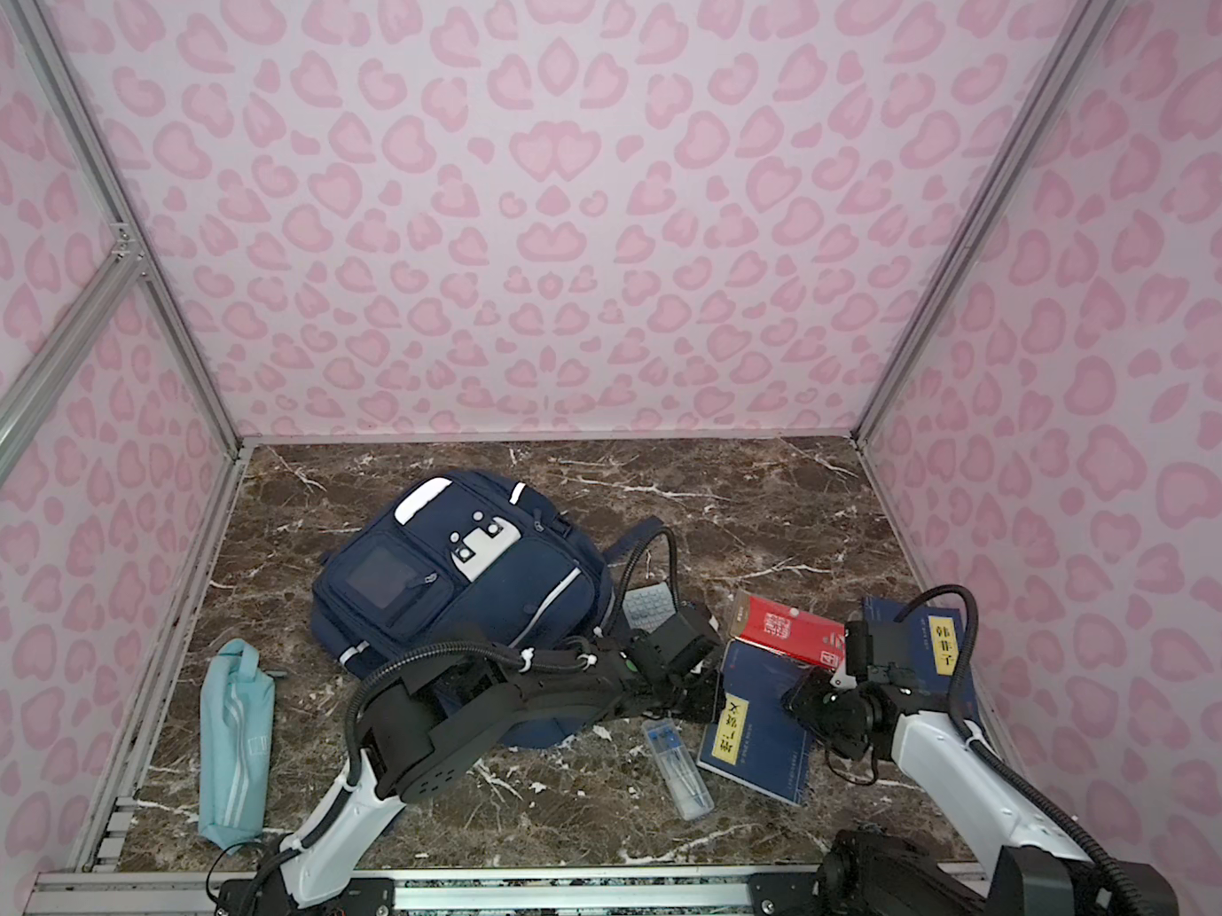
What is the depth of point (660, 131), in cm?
87.4
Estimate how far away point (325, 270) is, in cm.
101.0
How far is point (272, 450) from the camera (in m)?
1.224
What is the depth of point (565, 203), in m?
0.944
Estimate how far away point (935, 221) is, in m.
0.958
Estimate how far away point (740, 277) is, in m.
1.024
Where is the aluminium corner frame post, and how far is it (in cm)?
(137, 245), 93.2 cm
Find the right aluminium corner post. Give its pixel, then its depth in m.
(988, 205), 0.905 m
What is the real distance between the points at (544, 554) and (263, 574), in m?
0.448
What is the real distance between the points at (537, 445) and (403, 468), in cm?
24.9
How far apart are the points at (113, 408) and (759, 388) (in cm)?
104.1
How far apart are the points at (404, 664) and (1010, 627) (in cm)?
90.3
